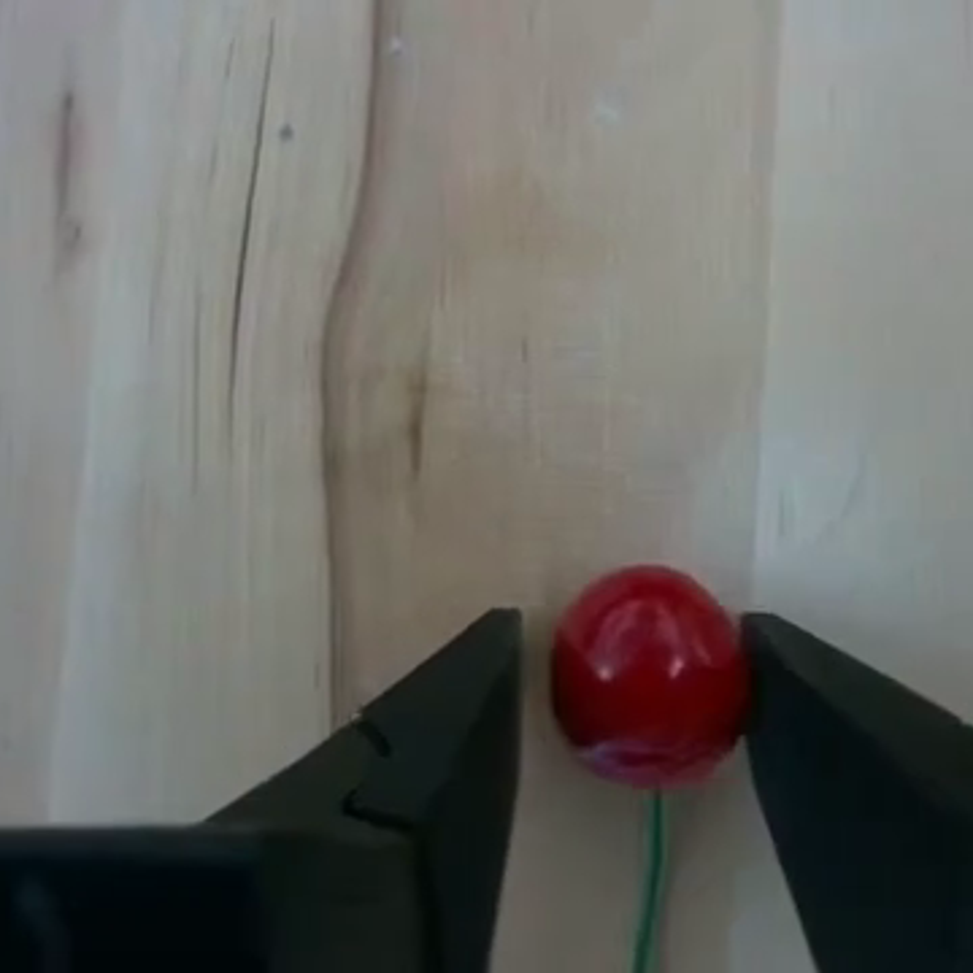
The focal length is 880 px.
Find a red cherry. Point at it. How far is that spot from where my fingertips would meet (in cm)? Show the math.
Where the fingertips would meet: pixel (634, 647), depth ~ 11.0 cm
Red cherry: pixel (650, 674), depth ~ 9.5 cm
Ahead = object depth - fingertip depth = 9.5 - 11.0 = -1.5 cm
Right of the fingertips ~ 0.0 cm
Down from the fingertips ~ 0.0 cm
Distance = sqrt(ahead**2 + right**2 + down**2) = sqrt((-1.5)**2 + 0.0**2 + 0.0**2) = 1.5 cm
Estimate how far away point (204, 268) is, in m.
0.114
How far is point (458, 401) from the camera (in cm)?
11.2
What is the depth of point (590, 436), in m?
0.112
